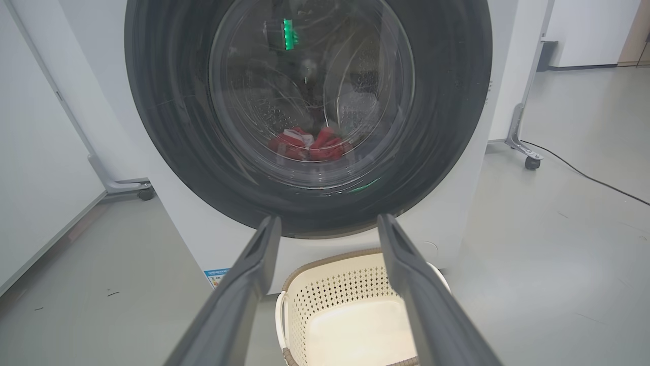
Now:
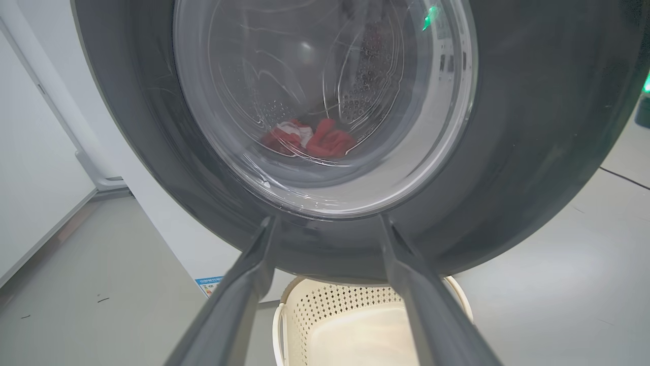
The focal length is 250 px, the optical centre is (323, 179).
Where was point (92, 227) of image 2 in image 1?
[101, 228]
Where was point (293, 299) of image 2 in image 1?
[293, 288]
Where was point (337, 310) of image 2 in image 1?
[333, 302]
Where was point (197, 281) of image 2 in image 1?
[205, 273]
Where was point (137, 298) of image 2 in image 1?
[146, 292]
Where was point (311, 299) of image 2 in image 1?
[309, 290]
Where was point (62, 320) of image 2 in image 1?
[74, 313]
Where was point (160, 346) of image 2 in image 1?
[168, 336]
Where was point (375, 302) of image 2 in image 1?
[369, 295]
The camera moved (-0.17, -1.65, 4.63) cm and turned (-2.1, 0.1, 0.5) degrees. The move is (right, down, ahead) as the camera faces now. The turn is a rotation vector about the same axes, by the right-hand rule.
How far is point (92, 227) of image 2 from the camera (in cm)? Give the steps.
In image 1: (101, 228)
Lens distortion: too large to triangulate
Depth by eye ≈ 84.8 cm
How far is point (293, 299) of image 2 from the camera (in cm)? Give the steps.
In image 1: (293, 288)
Lens distortion: small
Corrected for the turn = (293, 288) rotated by (2.1, -0.1, -0.5) degrees = (294, 278)
Shift in y = 278 - 299 = -21 px
Pixels from centre = 278 - 179 = 99 px
Depth = (focal length * move down - pixels from centre * move ahead) / shift = (250 * (-1.65) - 99 * 4.63) / (-21) = (-412.5 - 458.37) / (-21) = -870.87 / (-21) = 41.5 cm
